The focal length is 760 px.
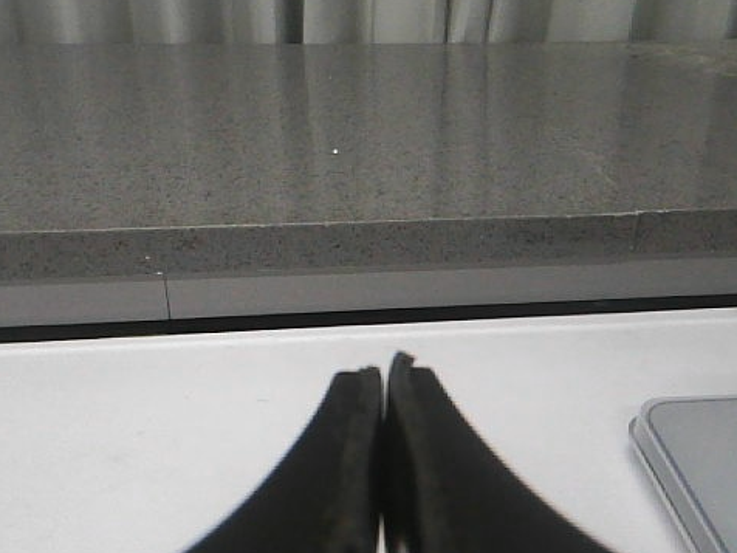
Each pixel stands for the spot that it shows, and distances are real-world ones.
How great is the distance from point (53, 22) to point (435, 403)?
116.1cm

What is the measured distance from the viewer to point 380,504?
0.330ft

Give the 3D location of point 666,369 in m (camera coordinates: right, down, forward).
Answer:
(0.226, 0.070, 0.578)

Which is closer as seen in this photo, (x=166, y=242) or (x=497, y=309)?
(x=166, y=242)

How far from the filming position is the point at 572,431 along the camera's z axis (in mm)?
517

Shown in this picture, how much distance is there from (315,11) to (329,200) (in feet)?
1.94

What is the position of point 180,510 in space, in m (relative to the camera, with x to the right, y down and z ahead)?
(-0.110, 0.137, 0.456)

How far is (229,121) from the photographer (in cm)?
79.2

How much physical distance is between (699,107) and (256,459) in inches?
25.56

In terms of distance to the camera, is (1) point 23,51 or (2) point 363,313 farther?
(1) point 23,51

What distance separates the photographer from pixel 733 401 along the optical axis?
0.49 meters

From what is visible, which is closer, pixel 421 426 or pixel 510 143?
pixel 421 426

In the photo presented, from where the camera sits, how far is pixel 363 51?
108.9 centimetres

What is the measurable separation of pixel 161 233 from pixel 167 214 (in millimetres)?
25

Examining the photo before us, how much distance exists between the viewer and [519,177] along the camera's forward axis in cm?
66.1

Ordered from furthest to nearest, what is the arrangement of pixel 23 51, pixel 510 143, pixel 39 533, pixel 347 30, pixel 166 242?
pixel 347 30 > pixel 23 51 > pixel 510 143 > pixel 166 242 > pixel 39 533

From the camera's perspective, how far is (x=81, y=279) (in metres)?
0.59

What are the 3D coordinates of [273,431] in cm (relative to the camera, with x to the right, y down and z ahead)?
(-6.4, 10.3, 51.5)

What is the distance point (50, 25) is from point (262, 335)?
0.74 metres

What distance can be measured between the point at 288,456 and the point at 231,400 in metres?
0.46

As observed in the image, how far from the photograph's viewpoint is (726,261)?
2.103 ft

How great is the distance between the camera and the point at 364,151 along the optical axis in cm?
71.9

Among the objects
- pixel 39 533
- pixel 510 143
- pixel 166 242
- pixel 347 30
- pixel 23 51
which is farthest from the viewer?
pixel 347 30
